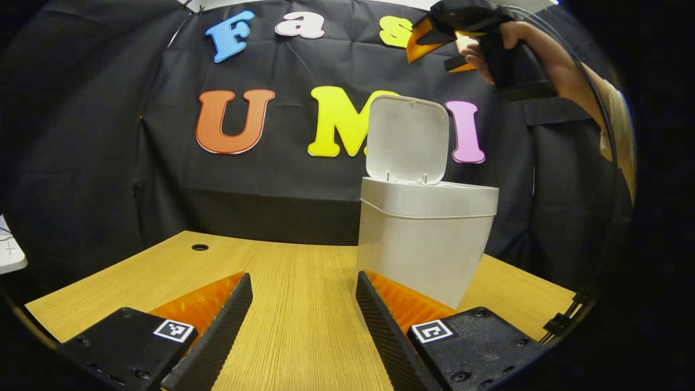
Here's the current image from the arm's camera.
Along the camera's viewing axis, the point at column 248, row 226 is 695 mm out.
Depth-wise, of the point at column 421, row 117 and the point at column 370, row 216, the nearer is the point at column 370, row 216.
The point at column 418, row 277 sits 272 mm from the camera.
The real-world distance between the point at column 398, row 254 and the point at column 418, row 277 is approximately 55 mm.
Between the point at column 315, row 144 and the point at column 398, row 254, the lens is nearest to the point at column 398, row 254.
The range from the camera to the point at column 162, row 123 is 588 mm.
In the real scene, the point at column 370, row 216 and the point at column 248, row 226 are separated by 518 mm, point to point.
